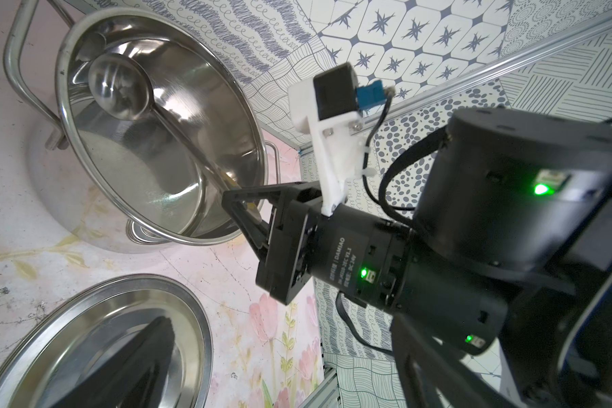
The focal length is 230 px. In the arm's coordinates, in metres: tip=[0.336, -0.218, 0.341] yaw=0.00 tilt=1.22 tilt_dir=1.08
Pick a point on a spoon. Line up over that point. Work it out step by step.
Spoon: pixel (118, 87)
Going straight down, the gripper lands at: (63, 332)
Error right in the picture ≈ -0.060 m, after correcting for the viewing angle (in raw pixels, the point is right of the landing spot)
Error up in the picture ≈ 0.250 m
Picture right, in the arm's axes = (cos(yaw), sin(yaw)) = (cos(0.00), sin(0.00)) = (1.000, 0.000)
Picture up, in the arm's axes = (-sin(yaw), cos(yaw)) = (0.000, 1.000)
Move = error right × picture right + error up × picture up = -0.060 × (1.000, 0.000) + 0.250 × (0.000, 1.000) = (-0.060, 0.250) m
New position = tip + move = (0.336, -0.218) + (-0.060, 0.250) = (0.276, 0.032) m
Distance to move = √((-0.060)² + 0.250²) = 0.257 m
Lined up before the move (within 0.02 m)? 0.257 ≥ 0.02, so no
